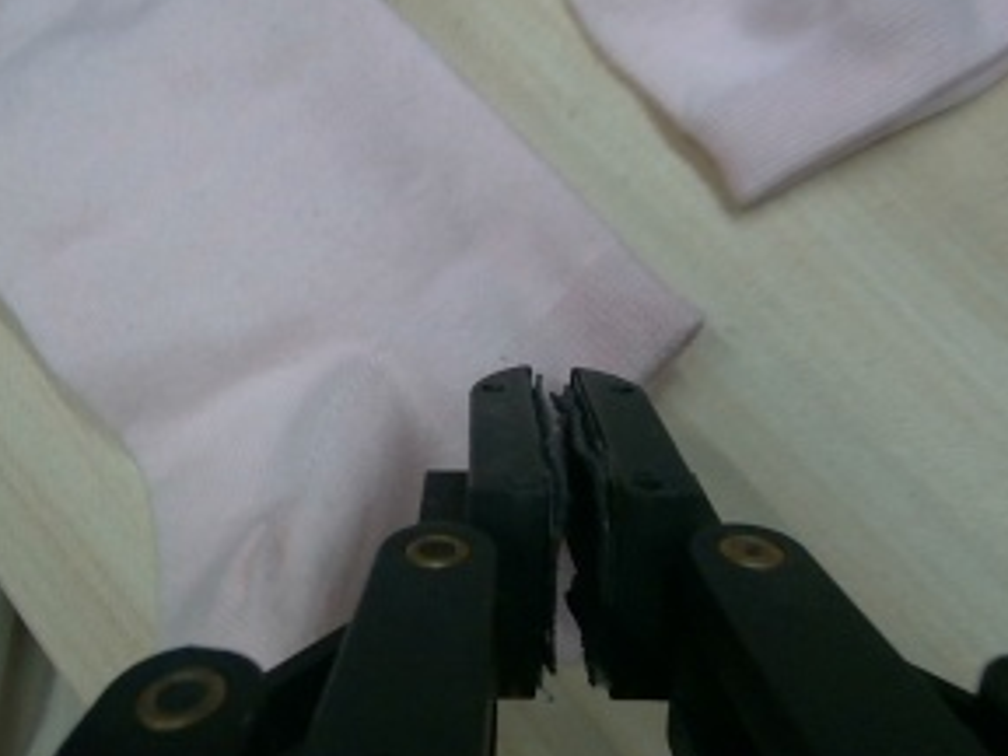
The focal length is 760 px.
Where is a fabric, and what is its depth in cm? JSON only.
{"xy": [271, 239], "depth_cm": 12.8}
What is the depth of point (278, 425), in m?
0.123
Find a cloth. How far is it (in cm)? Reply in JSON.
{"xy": [792, 61], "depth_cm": 12.4}
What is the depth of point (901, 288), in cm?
12.1
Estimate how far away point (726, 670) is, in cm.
6.2
